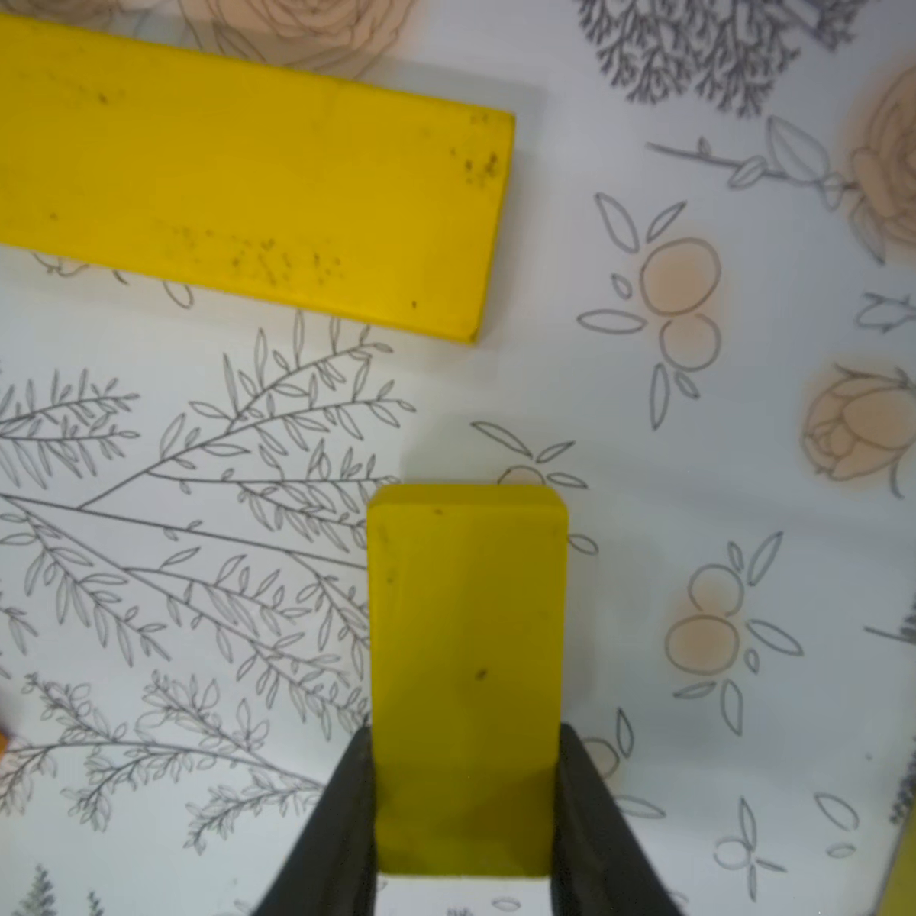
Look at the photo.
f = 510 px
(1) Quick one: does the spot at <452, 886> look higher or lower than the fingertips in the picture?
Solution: Lower
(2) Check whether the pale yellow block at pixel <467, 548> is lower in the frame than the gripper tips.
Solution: No
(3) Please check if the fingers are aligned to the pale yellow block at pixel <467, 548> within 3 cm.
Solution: No
